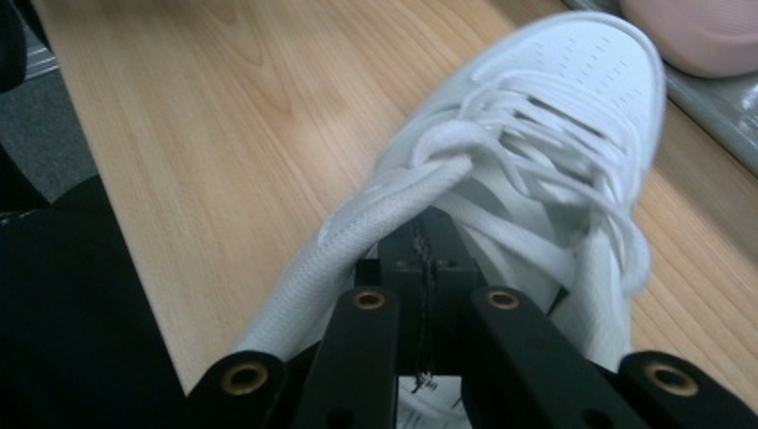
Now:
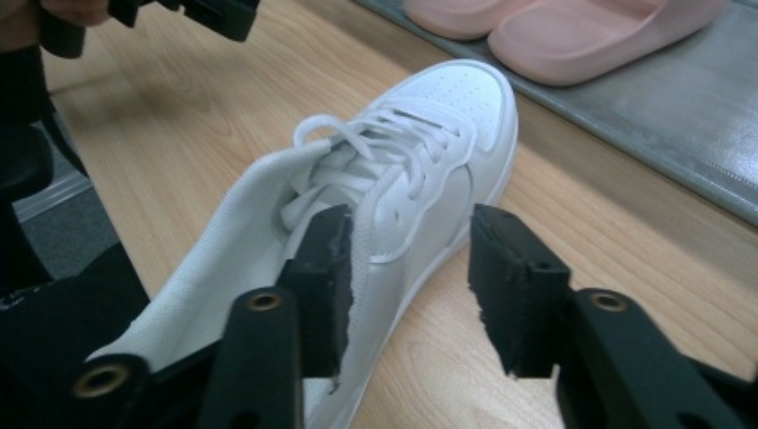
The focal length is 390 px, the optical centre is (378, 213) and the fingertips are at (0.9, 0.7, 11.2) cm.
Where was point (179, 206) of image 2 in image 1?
[187, 158]
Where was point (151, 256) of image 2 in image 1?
[146, 223]
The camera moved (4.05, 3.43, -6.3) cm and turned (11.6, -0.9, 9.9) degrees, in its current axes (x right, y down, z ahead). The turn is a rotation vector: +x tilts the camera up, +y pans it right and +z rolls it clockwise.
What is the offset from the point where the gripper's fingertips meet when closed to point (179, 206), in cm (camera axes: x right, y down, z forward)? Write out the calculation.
Match in image 1: (187, 158)
Lens distortion: small
With the camera's turn undone = (187, 158) rotated by (-11.6, 0.9, -9.9) degrees = (195, 270)
Parallax in y = 270 − 206 = 64 px
Pixels from centre = 270 − 213 = 57 px
Depth = (focal length × move down − pixels from centre × move ahead) ÷ parallax = (390 × 3.43 − 57 × (-6.3)) ÷ 64 = (1337.7 − (-359.1)) ÷ 64 = 1696.8 ÷ 64 = 26.5 cm
Right of the camera = (x − centre x) × depth ÷ focal length = (179 − 378) × 26.5 ÷ 390 = -13.5 cm
Down from the camera = (y − centre y) × depth ÷ focal length = (206 − 213) × 26.5 ÷ 390 = -0.5 cm
Offset = (right, down, depth) − fingertips = (-13.5, -0.5, 26.5) − (0.9, 0.7, 11.2) = (-14.4, -1.2, 15.3) cm
Between the fingers? no
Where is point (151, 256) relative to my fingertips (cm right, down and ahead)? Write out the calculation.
Match in image 1: (146, 223)
Lens distortion: small
With the camera's turn undone = (146, 223) rotated by (-11.6, 0.9, -9.9) degrees = (158, 344)
Parallax in y = 344 − 256 = 88 px
Pixels from centre = 344 − 213 = 131 px
Depth = (focal length × move down − pixels from centre × move ahead) ÷ parallax = (390 × 3.43 − 131 × (-6.3)) ÷ 88 = (1337.7 − (-825.3)) ÷ 88 = 2163 ÷ 88 = 24.6 cm
Right of the camera = (x − centre x) × depth ÷ focal length = (151 − 378) × 24.6 ÷ 390 = -14.3 cm
Down from the camera = (y − centre y) × depth ÷ focal length = (256 − 213) × 24.6 ÷ 390 = 2.7 cm
Offset = (right, down, depth) − fingertips = (-14.3, 2.7, 24.6) − (0.9, 0.7, 11.2) = (-15.2, 2.0, 13.4) cm
Between the fingers? no
